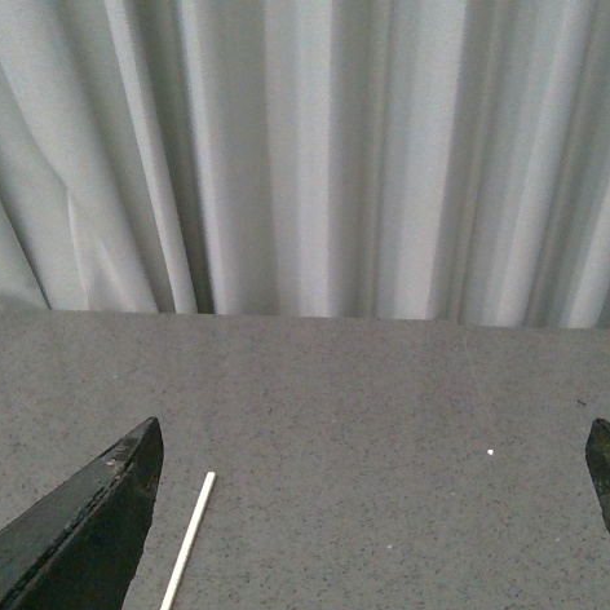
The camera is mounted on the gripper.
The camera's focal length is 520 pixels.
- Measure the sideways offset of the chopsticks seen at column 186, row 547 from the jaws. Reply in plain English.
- Should be 4.4 in left.
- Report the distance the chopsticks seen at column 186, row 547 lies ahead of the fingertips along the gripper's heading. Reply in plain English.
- 6.8 in forward.
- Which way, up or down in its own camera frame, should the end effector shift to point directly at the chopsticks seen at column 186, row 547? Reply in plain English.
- Head down to aim at the chopsticks seen at column 186, row 547.
